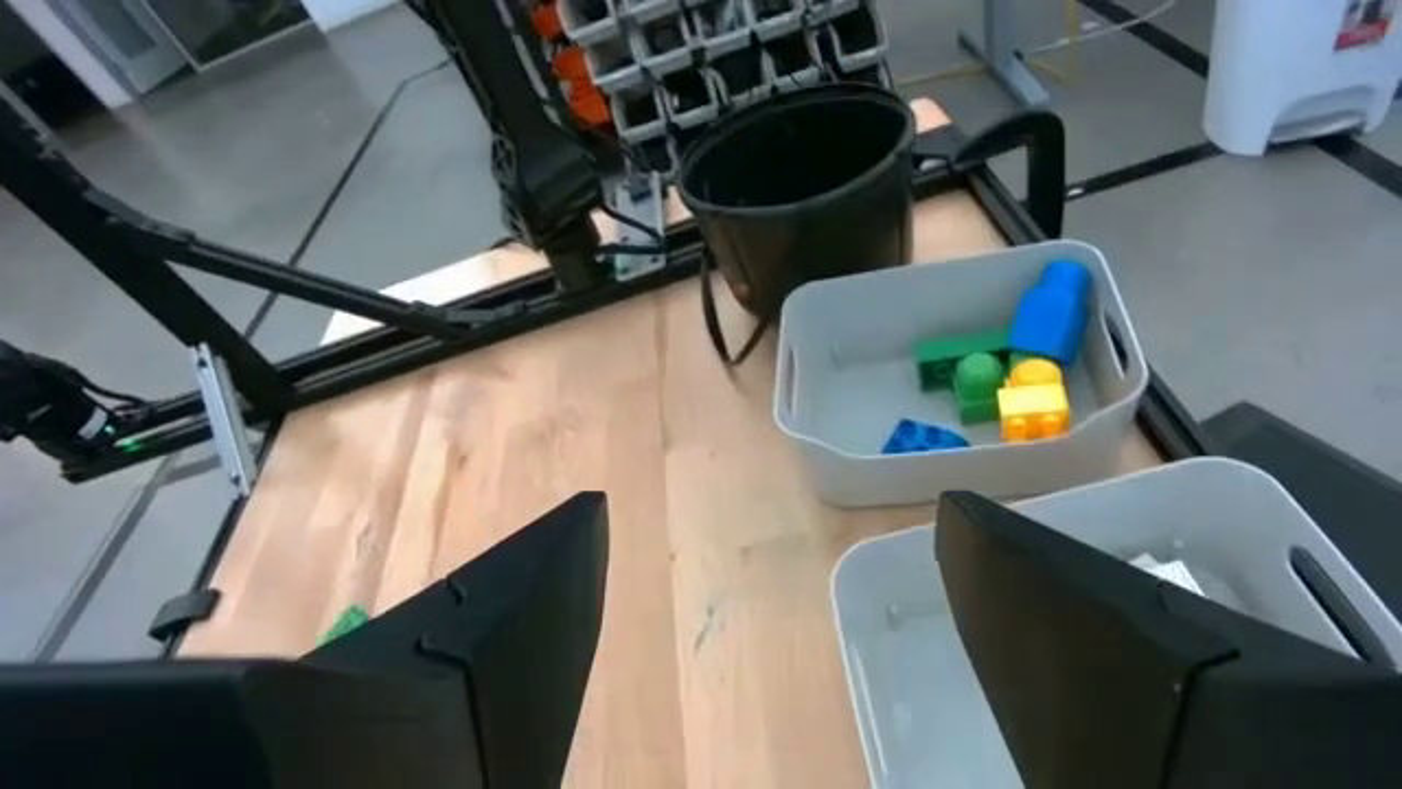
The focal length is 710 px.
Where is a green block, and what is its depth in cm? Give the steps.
Pixel: (980, 369)
Endpoints: (979, 353), (979, 421)
Span in the image = 421 - 353 = 68 px
Actual span ≈ 4.3 cm
Depth = focal length · actual span / span in the image = 710 · 4.3 / 68 = 44.9 cm
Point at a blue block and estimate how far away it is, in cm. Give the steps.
Pixel: (1054, 307)
Endpoints: (1021, 299), (1086, 318)
Span in the image = √((1086 - 1021)² + (318 - 299)²) = 68 px
Actual span ≈ 3.8 cm
Depth = focal length · actual span / span in the image = 710 · 3.8 / 68 = 39.7 cm
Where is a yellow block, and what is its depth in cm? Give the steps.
Pixel: (1035, 406)
Endpoints: (1031, 385), (1038, 440)
Span in the image = √((1038 - 1031)² + (440 - 385)²) = 55 px
Actual span ≈ 3.0 cm
Depth = focal length · actual span / span in the image = 710 · 3.0 / 55 = 38.7 cm
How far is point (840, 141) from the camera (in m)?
0.57
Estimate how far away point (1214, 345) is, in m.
1.43
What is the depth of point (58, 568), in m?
2.19
